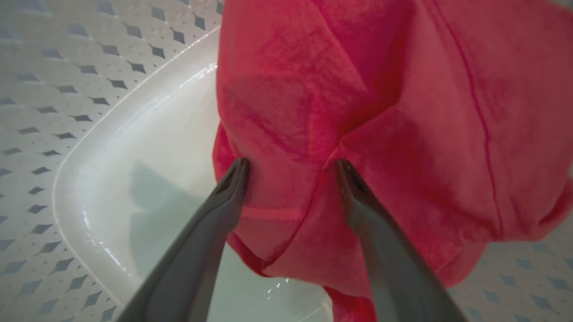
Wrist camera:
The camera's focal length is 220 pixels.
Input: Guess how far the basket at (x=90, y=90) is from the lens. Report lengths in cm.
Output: 8.6 cm
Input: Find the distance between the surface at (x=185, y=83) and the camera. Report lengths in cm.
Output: 12.6 cm
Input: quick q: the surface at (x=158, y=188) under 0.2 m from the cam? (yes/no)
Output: yes
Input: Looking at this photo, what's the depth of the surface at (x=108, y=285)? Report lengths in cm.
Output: 12.5 cm
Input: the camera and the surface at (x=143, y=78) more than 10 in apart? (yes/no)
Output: no
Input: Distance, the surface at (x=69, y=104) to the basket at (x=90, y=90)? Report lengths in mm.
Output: 10 mm
